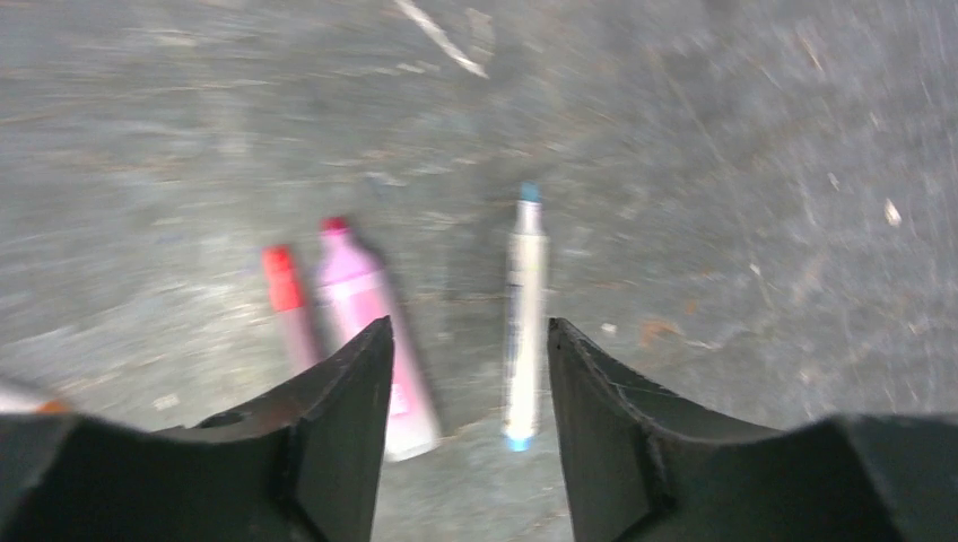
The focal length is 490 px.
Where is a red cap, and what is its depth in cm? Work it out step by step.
Location: (277, 259)
Endpoints: (275, 245), (289, 308)
Size in pixels = √((289 - 275)² + (308 - 245)²) = 65 px
Actual size ≈ 2.6 cm
Distance from the camera = focal length · actual size / size in pixels = 490 · 2.6 / 65 = 19.6 cm
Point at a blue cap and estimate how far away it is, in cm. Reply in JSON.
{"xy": [530, 191], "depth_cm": 20.8}
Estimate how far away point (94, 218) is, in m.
0.192
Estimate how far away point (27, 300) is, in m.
0.193
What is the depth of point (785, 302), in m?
0.225
